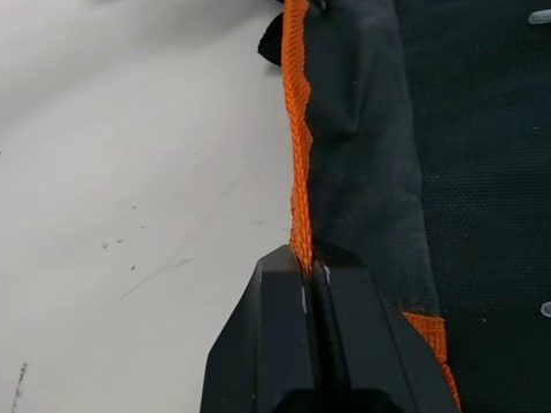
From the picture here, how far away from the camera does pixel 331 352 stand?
0.213 ft

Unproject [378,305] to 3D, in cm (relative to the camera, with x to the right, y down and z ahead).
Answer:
(1.6, 1.5, 6.9)

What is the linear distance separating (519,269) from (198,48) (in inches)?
5.16

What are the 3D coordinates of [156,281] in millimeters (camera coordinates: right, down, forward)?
(-33, 21, 125)

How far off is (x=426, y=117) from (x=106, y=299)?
4.43 inches

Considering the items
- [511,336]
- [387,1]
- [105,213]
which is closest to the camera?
[511,336]

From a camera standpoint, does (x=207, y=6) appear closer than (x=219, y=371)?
No

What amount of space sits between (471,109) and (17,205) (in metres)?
0.149

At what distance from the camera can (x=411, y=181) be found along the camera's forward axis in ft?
0.443

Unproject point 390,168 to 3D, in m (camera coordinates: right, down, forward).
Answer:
(0.034, -0.011, 0.139)

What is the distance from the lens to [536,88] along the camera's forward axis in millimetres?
148

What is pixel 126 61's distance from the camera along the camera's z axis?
17.5cm

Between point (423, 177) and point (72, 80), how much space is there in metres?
0.133

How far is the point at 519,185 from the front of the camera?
12.9 centimetres

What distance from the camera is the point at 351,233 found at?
129 mm

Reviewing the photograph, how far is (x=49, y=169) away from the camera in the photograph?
0.496 feet

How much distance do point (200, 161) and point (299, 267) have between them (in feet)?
0.252

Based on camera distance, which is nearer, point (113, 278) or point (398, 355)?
point (398, 355)

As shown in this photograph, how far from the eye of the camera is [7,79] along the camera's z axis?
17.8 cm

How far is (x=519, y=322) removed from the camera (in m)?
0.110

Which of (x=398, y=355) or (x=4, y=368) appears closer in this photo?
(x=398, y=355)

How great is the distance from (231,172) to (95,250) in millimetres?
47

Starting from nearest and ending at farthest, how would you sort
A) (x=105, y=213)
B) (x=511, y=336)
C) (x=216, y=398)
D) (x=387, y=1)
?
(x=216, y=398) → (x=511, y=336) → (x=105, y=213) → (x=387, y=1)
